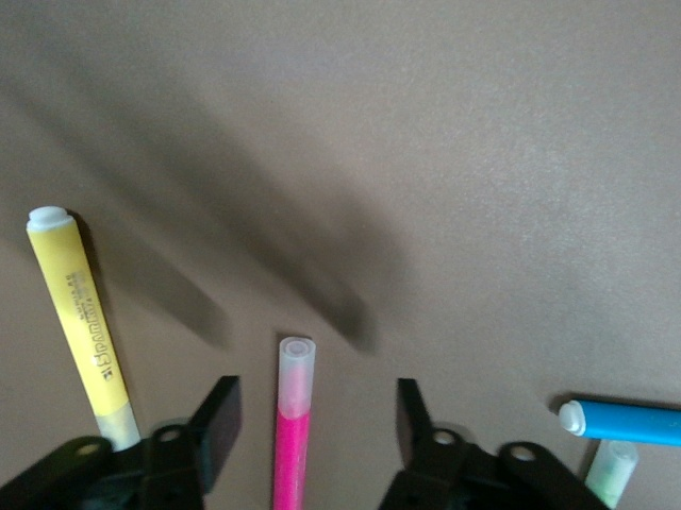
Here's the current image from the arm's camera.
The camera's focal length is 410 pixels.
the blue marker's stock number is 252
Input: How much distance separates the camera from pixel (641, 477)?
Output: roughly 20.5cm
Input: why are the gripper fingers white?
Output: they're not white, they're black
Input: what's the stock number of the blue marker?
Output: it's 252
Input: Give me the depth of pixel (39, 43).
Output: roughly 13.1cm
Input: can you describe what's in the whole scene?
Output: a few colorful markers or pens, including yellow, pink and blue ones, lie on a plain grayish-brown surface. two black gripper fingers come in from the bottom edge, and soft dark shadows fall across the surface.
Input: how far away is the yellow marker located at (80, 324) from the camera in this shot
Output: roughly 16.5cm
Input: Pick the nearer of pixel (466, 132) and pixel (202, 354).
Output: pixel (466, 132)
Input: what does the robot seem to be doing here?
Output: it looks like the gripper is reaching to pick up one of the markers.
